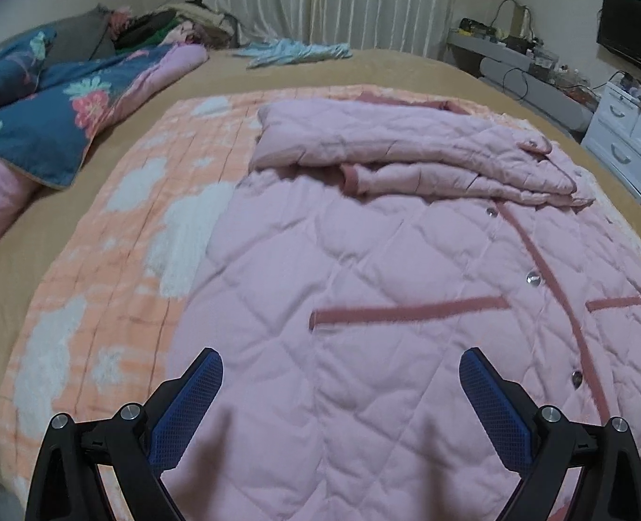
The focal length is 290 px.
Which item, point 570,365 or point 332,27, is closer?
point 570,365

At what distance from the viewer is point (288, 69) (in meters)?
0.831

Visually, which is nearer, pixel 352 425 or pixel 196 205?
pixel 352 425

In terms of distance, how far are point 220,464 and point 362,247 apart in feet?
0.578

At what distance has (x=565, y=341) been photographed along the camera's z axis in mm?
159

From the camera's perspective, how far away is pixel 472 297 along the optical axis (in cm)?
18.2

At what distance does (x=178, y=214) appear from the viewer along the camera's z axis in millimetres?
295

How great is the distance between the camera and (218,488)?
10.7 cm

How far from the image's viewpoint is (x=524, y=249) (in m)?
0.231

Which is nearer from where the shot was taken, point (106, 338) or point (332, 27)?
point (106, 338)

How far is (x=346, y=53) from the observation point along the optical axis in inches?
42.77

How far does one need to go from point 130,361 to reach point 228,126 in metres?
0.445

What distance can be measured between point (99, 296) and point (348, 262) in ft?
0.765

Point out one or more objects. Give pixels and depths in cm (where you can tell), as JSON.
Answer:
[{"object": "light blue cloth", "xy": [291, 52], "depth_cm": 92.9}, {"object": "tan bed", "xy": [386, 71], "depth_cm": 86.5}, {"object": "blue floral quilt", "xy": [56, 109]}, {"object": "pink quilted jacket", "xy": [386, 311], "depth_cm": 17.6}]

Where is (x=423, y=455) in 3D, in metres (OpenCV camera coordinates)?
(0.052, 0.101, 0.119)

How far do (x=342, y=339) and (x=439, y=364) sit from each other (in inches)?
2.34

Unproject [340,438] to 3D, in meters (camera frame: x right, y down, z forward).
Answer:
(0.009, 0.091, 0.129)

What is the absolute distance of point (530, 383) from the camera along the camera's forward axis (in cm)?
13.9
